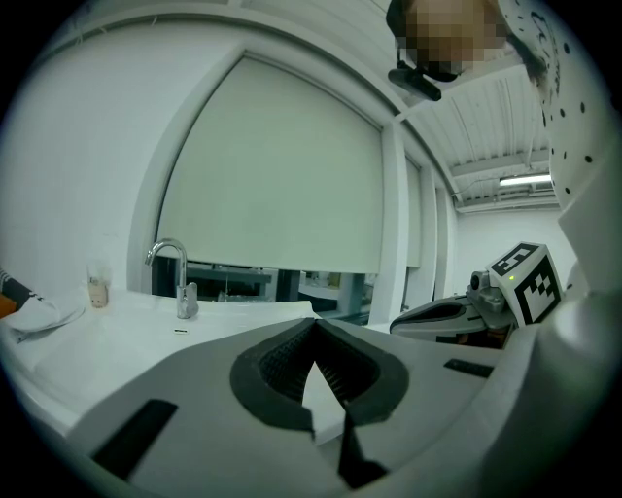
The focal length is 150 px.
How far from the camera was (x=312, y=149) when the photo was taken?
90.1 cm

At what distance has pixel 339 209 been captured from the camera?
39.90 inches

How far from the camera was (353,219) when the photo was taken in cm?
108.3

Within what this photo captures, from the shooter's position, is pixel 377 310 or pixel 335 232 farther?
pixel 377 310

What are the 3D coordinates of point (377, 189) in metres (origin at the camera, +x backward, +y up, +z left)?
(-1.256, 0.539, -0.590)

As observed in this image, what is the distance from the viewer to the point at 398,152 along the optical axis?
124.7cm

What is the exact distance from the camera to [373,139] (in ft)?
4.18

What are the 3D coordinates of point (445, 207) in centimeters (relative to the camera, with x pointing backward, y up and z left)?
(-205.9, 70.1, -234.4)

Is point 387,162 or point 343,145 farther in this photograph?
point 387,162

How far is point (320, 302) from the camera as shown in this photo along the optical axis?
1545 mm

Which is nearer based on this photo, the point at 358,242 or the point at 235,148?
the point at 235,148

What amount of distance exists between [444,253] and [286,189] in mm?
2710

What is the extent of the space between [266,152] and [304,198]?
0.36 meters

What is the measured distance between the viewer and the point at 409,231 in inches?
62.24

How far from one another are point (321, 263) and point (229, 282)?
82.0 cm

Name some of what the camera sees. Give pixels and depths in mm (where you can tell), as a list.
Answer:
- ribbed ceiling [496,106]
- small cup [95,291]
- curved chrome faucet [182,276]: 368 mm
- strip light [526,179]

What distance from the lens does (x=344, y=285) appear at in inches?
62.41

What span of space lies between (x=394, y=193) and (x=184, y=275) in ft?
5.07
